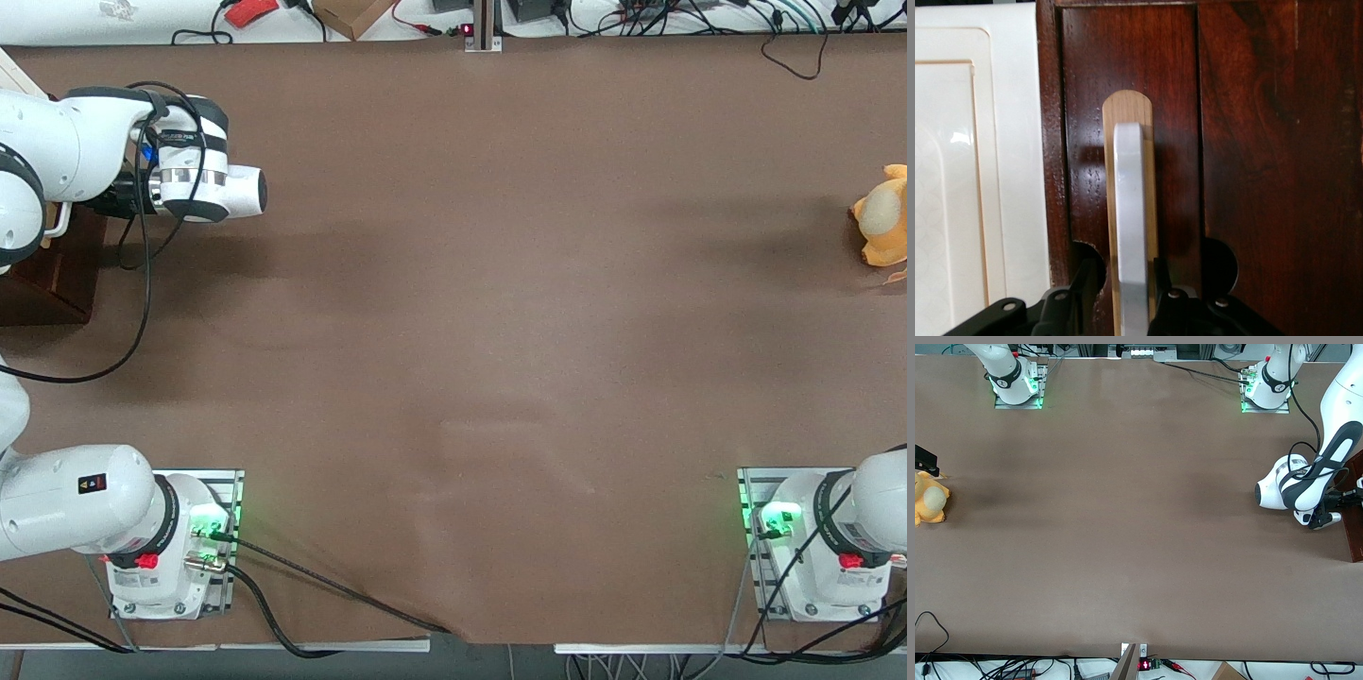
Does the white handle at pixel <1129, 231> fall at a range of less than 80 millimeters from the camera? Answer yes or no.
no
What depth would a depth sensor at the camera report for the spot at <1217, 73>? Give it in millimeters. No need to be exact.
157 millimeters
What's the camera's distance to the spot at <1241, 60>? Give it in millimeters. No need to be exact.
156 millimeters
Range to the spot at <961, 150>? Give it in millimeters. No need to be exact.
162 millimeters
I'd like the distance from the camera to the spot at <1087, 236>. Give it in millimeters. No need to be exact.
164 millimeters
